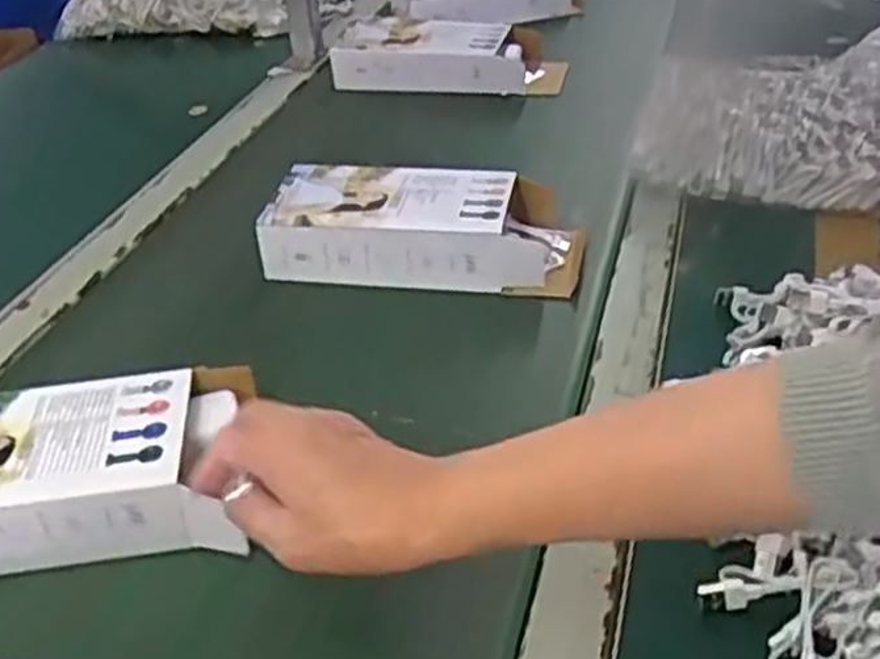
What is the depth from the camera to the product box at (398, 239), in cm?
75.5
